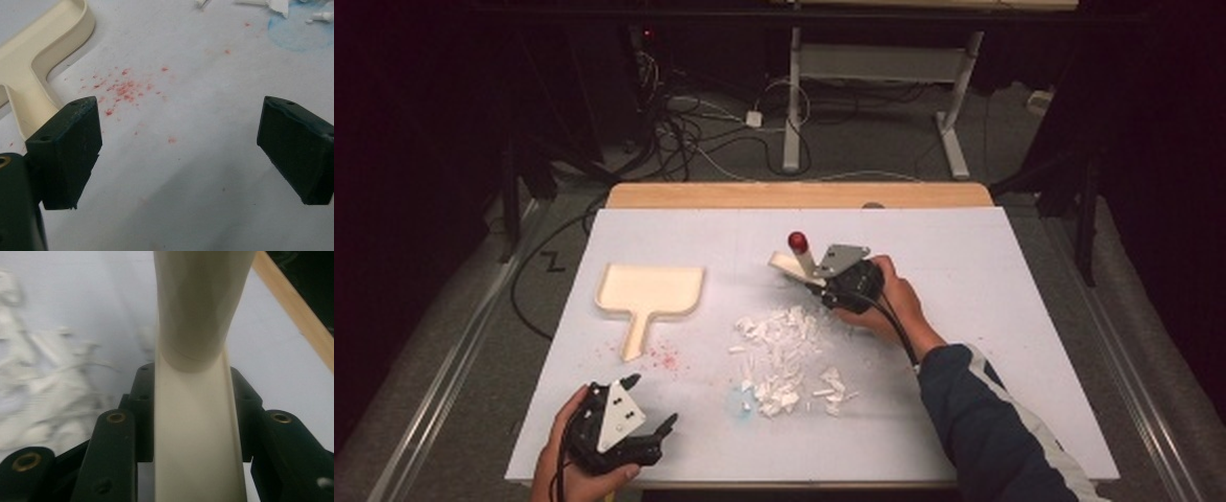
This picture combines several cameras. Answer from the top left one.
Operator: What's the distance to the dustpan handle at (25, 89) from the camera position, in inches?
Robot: 8 inches.
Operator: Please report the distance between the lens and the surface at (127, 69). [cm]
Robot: 18 centimetres.
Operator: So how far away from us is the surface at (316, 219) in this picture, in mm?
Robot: 98 millimetres.
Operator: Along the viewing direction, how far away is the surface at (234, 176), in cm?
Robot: 12 centimetres.
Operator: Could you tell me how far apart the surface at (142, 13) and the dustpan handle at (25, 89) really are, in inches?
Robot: 5 inches.
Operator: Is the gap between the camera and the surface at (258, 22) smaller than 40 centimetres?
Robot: Yes.
